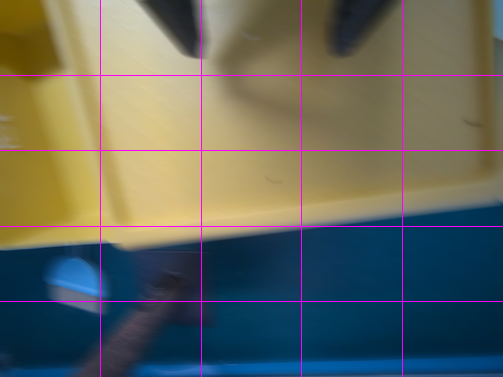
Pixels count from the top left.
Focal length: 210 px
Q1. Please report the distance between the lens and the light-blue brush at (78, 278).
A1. Roughly 43.8 centimetres

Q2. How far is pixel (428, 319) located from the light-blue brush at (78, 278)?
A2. Roughly 62.1 centimetres

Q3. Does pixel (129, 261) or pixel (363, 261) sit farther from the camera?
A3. Pixel (129, 261)

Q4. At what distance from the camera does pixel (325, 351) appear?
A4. Roughly 35.8 centimetres

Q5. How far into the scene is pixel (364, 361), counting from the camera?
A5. Roughly 34.5 centimetres

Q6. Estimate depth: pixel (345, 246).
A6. Roughly 32.0 centimetres

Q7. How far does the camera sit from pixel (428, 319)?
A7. Roughly 31.2 centimetres

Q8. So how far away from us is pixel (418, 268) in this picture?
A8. Roughly 30.2 centimetres

